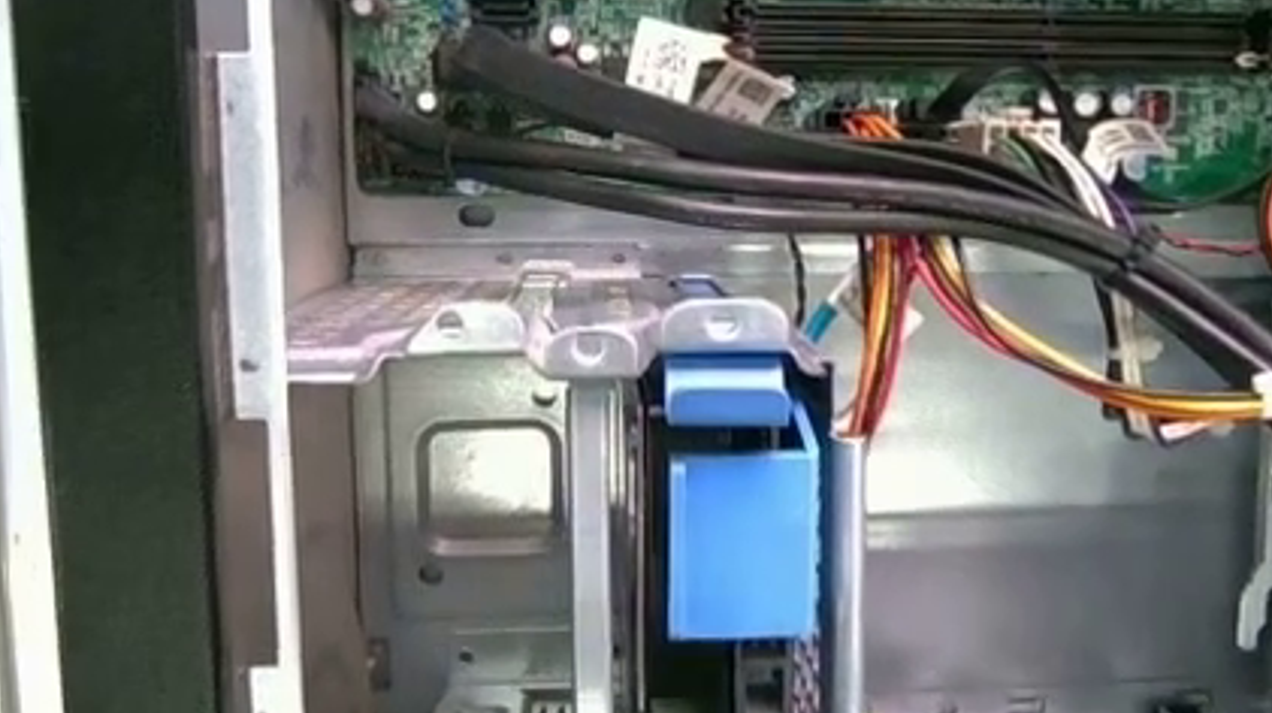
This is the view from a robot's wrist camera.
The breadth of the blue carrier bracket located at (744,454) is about 0.021 m.
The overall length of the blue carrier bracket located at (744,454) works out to 0.040 m.
